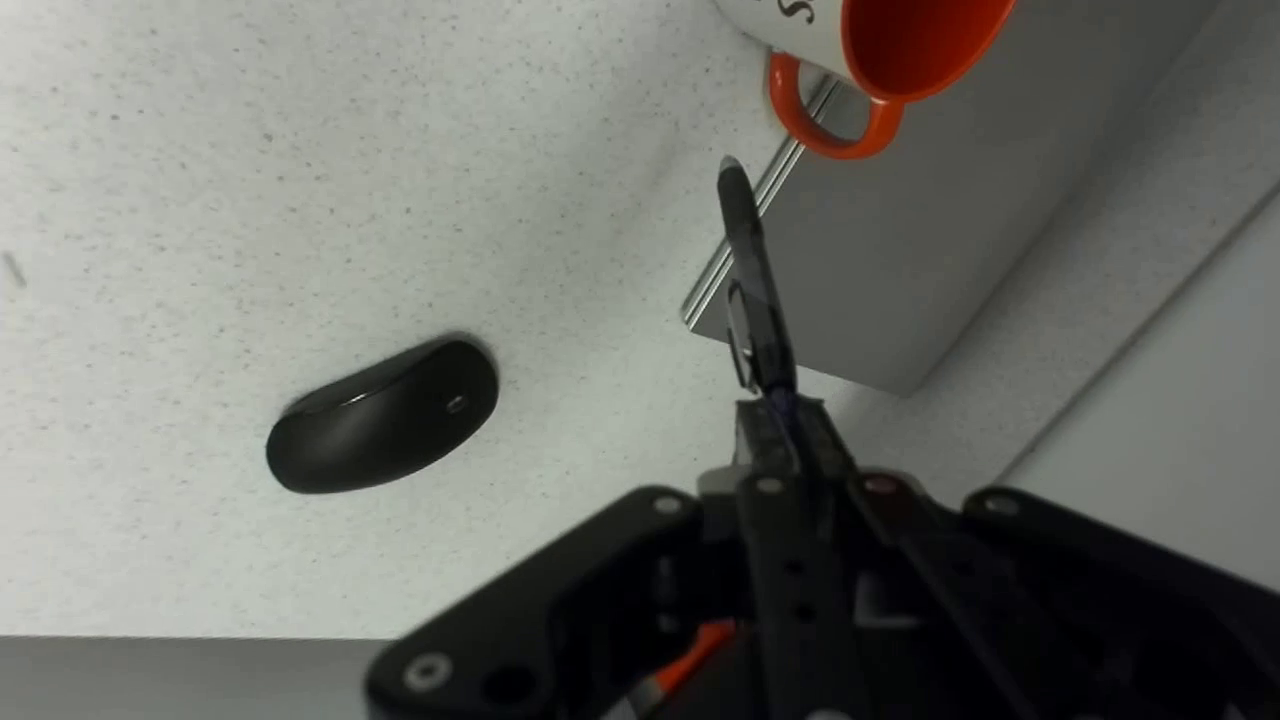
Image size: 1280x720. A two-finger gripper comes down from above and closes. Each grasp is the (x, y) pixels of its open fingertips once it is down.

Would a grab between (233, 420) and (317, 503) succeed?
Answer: No

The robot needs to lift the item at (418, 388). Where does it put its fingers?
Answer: [[419, 320], [483, 433]]

